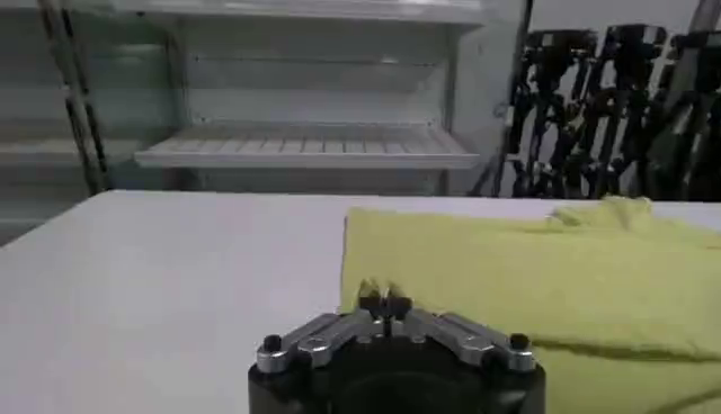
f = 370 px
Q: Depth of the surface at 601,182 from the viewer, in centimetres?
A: 116.4 centimetres
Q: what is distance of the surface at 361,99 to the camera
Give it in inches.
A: 50.0 inches
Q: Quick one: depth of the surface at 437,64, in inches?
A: 48.8 inches
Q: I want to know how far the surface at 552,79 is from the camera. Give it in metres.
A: 1.057 metres
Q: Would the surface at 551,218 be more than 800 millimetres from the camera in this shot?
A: no
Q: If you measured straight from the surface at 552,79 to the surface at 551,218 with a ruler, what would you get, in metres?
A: 0.756 metres
